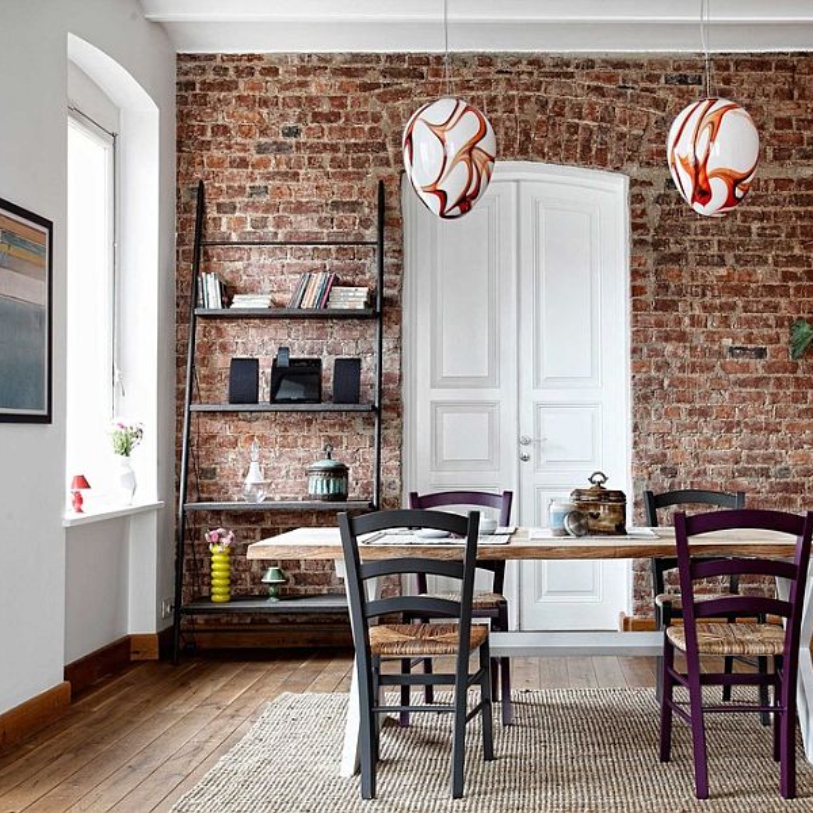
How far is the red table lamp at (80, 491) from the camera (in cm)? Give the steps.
Edges: (80, 474), (80, 513)
True size ≈ 18.1 cm
Size in the image = 513 - 474 = 39 px
Focal length ≈ 1100 px
Distance from the camera = focal length · true size / size in the image = 1100 · 18.1 / 39 = 510.5 cm
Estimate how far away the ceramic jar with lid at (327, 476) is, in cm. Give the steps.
Edges: (327, 443), (327, 501)
True size ≈ 30.4 cm
Size in the image = 501 - 443 = 58 px
Distance from the camera = focal length · true size / size in the image = 1100 · 30.4 / 58 = 576.6 cm
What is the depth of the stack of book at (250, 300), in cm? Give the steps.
Edges: (231, 301), (272, 301)
True size ≈ 22.4 cm
Size in the image = 272 - 231 = 41 px
Distance from the camera = focal length · true size / size in the image = 1100 · 22.4 / 41 = 601.0 cm
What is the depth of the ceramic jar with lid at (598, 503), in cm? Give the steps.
Edges: (598, 470), (598, 535)
True size ≈ 24.4 cm
Size in the image = 535 - 470 = 65 px
Distance from the camera = focal length · true size / size in the image = 1100 · 24.4 / 65 = 412.9 cm
